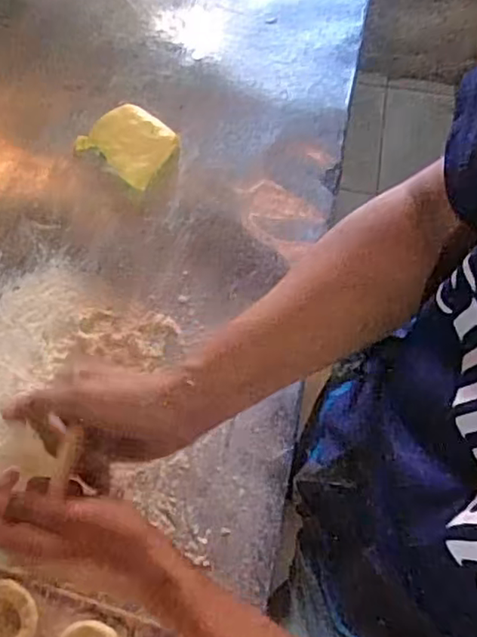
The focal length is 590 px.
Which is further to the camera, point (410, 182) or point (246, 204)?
point (246, 204)

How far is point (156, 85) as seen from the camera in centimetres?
77.9

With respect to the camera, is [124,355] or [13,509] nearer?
[13,509]

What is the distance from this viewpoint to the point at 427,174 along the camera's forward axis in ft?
1.63

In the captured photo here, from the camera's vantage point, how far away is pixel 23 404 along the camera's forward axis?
433 millimetres

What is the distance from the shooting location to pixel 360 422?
20.27 inches

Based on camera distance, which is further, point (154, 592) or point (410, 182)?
point (410, 182)

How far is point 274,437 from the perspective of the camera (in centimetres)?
64.2

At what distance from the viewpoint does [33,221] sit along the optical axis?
0.70 m

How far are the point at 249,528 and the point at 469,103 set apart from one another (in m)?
0.42

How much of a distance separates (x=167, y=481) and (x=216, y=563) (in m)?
0.09

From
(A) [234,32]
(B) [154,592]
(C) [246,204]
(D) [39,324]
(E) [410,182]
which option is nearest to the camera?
(B) [154,592]

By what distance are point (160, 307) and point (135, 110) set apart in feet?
0.87

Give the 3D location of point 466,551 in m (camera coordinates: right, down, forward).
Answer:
(0.116, 0.121, 0.358)

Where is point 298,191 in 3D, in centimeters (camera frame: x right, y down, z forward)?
(6.8, -16.3, 75.7)

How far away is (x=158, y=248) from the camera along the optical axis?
28.17 inches

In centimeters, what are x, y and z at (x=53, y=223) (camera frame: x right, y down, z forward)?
(-23.3, -12.1, 70.3)

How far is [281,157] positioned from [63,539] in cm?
53.8

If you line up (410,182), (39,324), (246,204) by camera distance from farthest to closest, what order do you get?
(246,204), (39,324), (410,182)

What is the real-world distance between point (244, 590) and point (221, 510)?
0.235ft

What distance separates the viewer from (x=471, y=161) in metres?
0.42

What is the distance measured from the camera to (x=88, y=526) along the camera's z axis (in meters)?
0.42

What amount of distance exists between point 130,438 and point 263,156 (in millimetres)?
445
